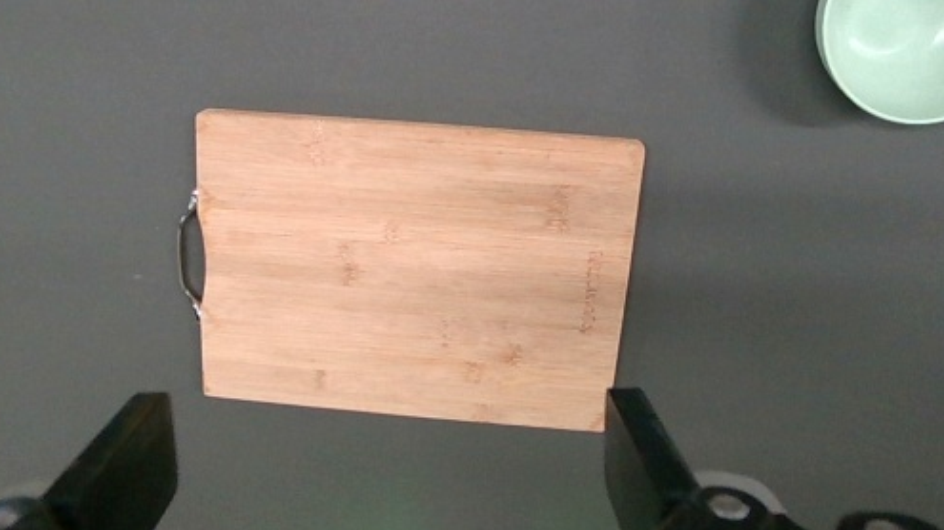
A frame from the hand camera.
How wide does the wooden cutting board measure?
32.1 cm.
